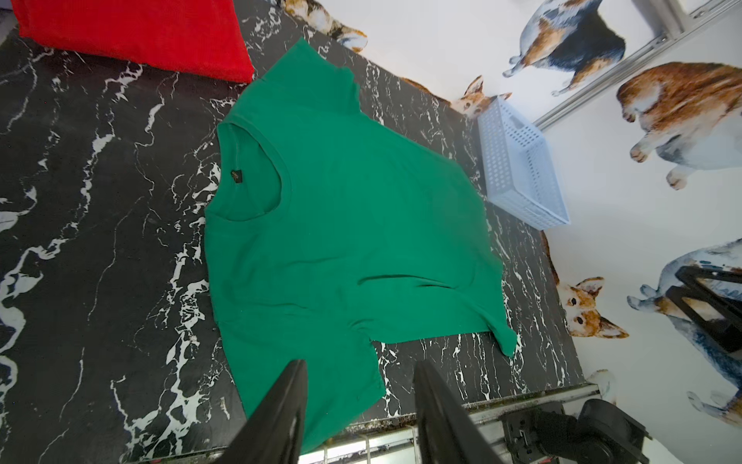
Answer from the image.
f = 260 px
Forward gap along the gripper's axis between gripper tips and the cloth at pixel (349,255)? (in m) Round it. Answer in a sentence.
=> Projected onto the approach axis, the distance from the fingertips to the cloth at pixel (349,255) comes to 0.29 m.
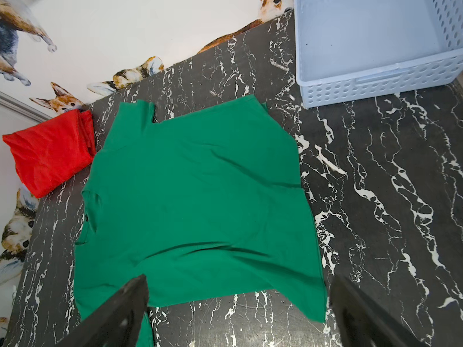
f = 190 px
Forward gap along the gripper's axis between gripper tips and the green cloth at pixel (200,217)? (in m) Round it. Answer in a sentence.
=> Projected onto the approach axis, the distance from the fingertips to the green cloth at pixel (200,217) comes to 0.28 m.
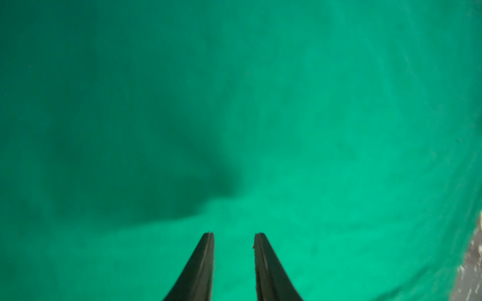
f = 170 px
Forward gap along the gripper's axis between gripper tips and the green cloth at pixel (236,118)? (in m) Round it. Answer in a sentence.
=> Projected onto the approach axis, the distance from the fingertips to the green cloth at pixel (236,118) comes to 0.04 m.
